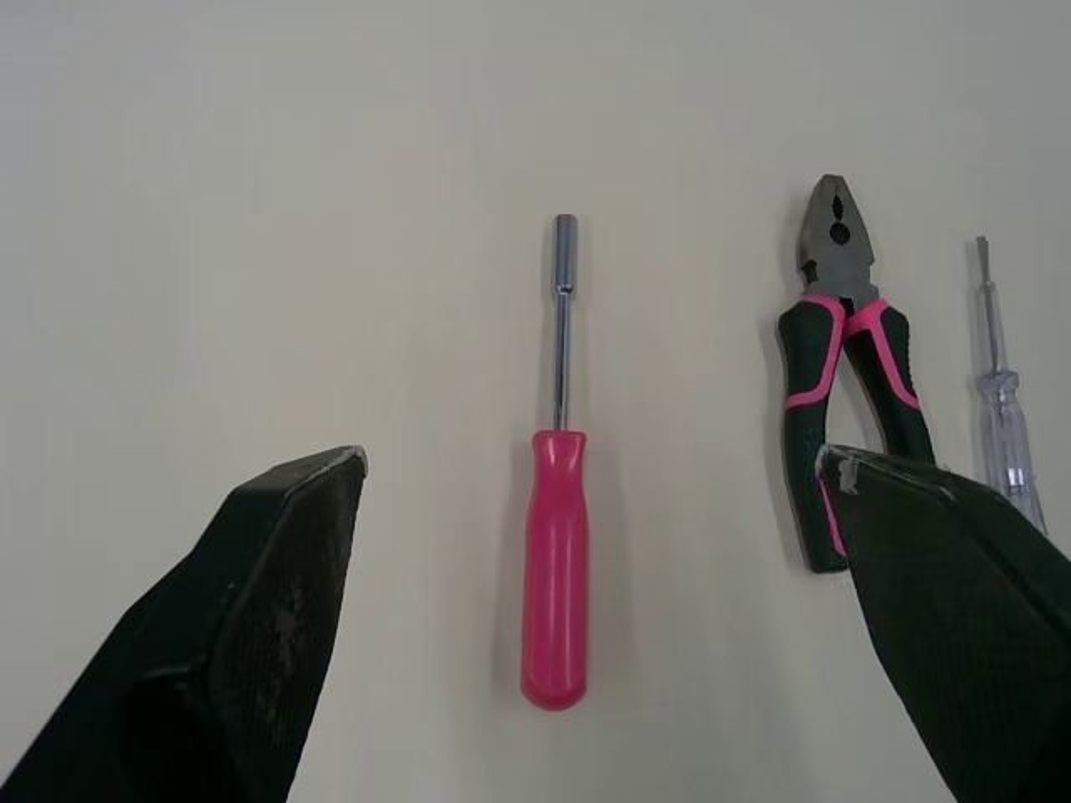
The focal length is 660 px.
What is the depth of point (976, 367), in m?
0.257
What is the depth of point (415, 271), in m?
0.256
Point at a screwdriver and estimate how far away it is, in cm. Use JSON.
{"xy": [556, 559], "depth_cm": 21.1}
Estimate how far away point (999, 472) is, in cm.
24.5
